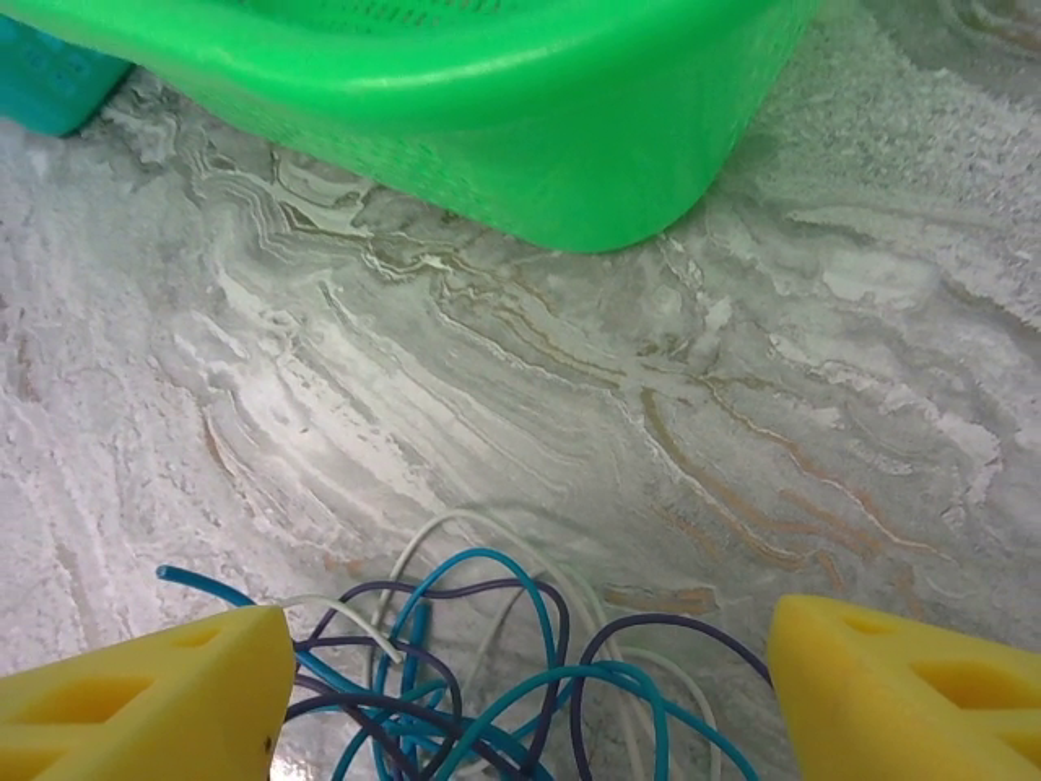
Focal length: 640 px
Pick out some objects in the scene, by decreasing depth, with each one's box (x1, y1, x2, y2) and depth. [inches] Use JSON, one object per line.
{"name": "teal plastic basket", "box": [0, 16, 128, 137], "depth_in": 10.0}
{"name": "white cable", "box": [277, 594, 403, 664], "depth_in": 5.9}
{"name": "blue cable", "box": [374, 548, 556, 739], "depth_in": 5.7}
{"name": "purple cable", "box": [285, 693, 530, 781], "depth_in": 5.2}
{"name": "purple cable", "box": [285, 675, 423, 781], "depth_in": 5.1}
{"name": "purple cable", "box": [569, 613, 773, 781], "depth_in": 5.1}
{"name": "purple cable", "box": [304, 578, 569, 776], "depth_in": 5.1}
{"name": "green plastic basket", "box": [0, 0, 818, 251], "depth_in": 2.9}

